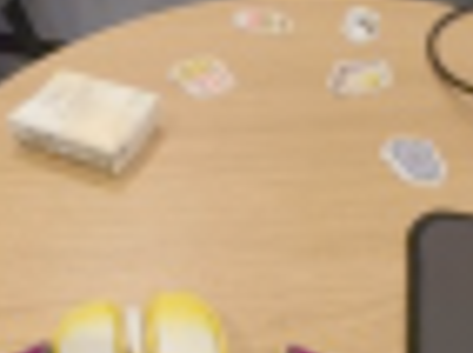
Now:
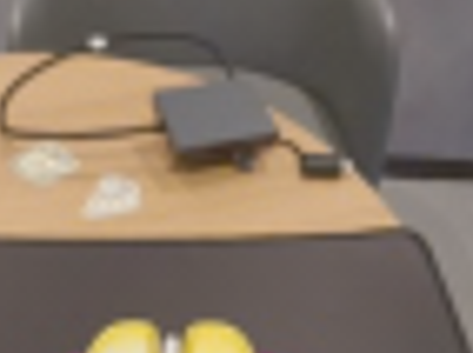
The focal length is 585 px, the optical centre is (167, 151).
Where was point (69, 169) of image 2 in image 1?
out of view
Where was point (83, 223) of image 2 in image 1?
out of view
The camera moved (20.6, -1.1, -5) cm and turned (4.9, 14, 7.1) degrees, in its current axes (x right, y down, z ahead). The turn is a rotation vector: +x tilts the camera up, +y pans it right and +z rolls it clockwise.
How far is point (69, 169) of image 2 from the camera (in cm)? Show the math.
Same point in image 1: out of view, so can't triangulate
Depth by eye ≈ 38.0 cm
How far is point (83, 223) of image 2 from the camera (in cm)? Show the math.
Same point in image 1: out of view, so can't triangulate
Depth by eye ≈ 33.9 cm
